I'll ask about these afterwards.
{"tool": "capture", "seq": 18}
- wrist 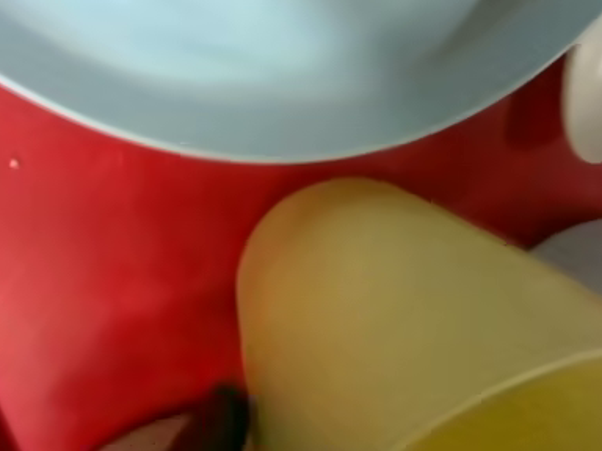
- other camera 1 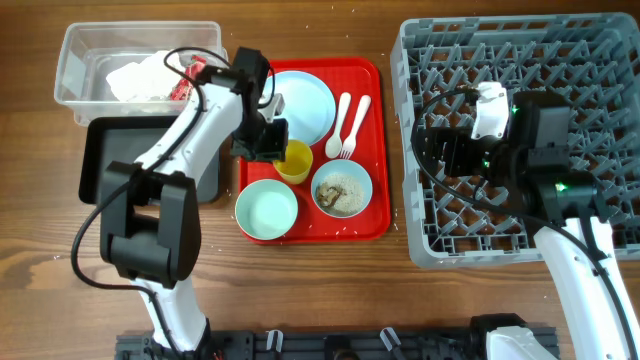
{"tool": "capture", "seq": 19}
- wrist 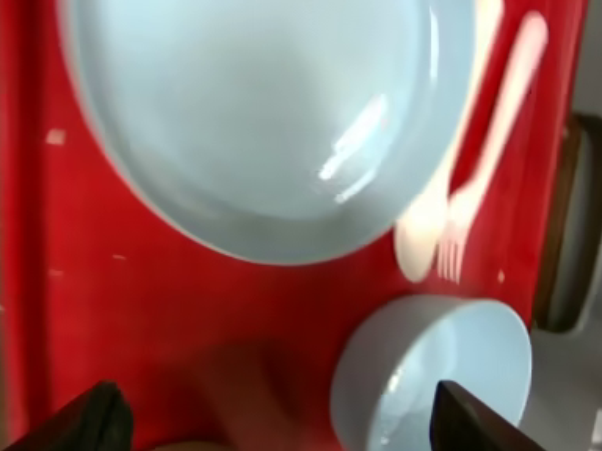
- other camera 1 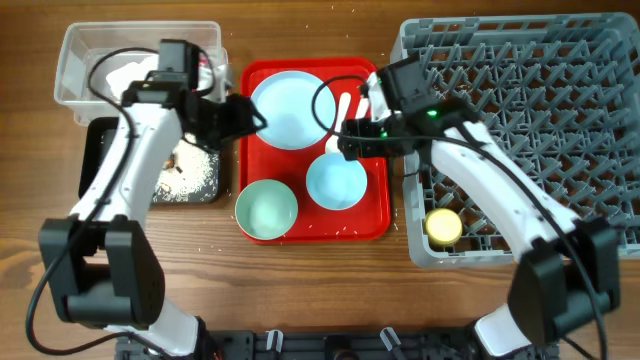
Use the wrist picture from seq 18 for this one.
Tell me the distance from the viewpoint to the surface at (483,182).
0.153 meters
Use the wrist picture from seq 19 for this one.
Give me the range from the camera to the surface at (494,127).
0.285 meters
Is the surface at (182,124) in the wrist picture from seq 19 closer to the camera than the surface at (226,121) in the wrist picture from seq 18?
no
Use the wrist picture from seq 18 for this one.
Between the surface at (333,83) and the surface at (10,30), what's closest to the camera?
the surface at (10,30)
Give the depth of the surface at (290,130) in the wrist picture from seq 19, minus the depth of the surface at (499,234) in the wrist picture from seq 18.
0.057 meters
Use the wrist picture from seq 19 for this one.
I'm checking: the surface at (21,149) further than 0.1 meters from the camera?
yes
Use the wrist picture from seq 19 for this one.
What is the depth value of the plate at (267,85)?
0.212 meters
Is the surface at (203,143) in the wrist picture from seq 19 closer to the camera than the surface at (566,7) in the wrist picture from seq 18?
no
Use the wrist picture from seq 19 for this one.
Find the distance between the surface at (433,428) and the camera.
0.095 meters
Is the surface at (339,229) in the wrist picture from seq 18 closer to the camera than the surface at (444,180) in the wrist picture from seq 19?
yes
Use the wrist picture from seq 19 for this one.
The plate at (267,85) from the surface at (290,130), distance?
0.022 meters
